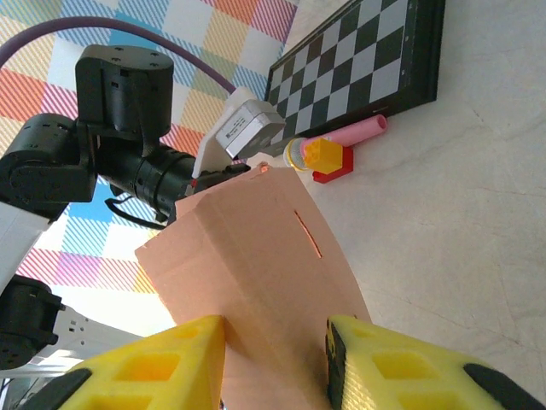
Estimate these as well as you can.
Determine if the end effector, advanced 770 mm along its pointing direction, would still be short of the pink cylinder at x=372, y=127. No.
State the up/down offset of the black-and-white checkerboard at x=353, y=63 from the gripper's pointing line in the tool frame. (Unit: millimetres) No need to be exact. 47 mm up.
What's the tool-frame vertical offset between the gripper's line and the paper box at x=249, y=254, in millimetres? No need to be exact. 23 mm up.
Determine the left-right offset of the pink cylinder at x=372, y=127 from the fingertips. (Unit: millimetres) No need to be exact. 123 mm to the right.
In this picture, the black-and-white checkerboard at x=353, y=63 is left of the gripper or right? Right.
